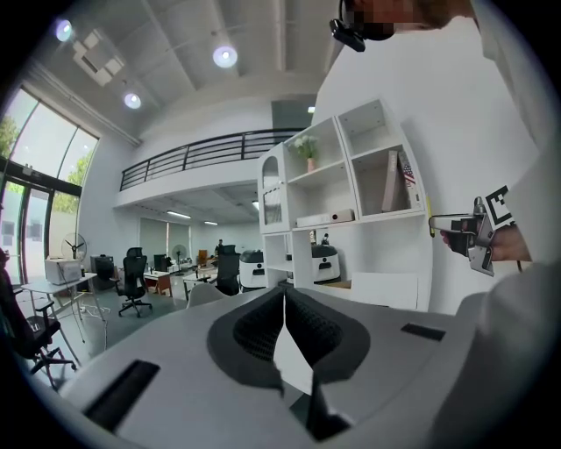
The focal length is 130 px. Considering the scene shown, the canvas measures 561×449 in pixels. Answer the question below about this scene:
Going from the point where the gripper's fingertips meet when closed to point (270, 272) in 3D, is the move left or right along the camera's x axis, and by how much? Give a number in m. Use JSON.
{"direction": "left", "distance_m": 0.103}

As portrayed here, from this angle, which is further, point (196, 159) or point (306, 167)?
point (196, 159)

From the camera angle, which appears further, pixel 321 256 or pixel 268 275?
pixel 321 256

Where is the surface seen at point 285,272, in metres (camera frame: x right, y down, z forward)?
(0.022, 0.422, 1.093)

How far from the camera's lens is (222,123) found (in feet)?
9.062

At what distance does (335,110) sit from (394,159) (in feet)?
4.303

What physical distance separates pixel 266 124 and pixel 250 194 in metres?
1.918

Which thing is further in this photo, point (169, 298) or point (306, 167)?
point (169, 298)

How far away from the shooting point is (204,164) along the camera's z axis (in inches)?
104.22

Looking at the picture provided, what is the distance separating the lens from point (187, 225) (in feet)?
17.857

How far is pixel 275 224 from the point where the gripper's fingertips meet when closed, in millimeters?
787

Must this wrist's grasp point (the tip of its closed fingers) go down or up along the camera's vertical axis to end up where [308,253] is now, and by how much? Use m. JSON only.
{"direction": "down", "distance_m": 0.166}

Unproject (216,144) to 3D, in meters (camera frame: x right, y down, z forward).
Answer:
(-1.553, -1.862, 2.677)

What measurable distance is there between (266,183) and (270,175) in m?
0.070

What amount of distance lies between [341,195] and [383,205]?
15.08 inches

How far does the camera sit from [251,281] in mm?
1439

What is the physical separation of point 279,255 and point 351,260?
0.939m

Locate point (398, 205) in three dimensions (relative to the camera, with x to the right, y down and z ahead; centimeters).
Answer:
(50.3, -7.6, 46.8)

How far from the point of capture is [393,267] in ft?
2.525

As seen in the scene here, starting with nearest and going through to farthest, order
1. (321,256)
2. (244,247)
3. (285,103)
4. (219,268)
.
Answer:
1. (321,256)
2. (219,268)
3. (285,103)
4. (244,247)

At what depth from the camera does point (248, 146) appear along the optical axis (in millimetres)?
2645

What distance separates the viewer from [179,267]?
4.830 m

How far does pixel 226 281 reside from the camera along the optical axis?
1782mm

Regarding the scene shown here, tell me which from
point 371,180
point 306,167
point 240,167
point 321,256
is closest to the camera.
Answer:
point 371,180

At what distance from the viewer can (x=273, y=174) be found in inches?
36.57

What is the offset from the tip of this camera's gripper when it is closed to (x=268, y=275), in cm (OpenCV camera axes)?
(-11.5, 34.9, 85.7)

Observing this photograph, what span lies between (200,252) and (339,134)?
6373mm
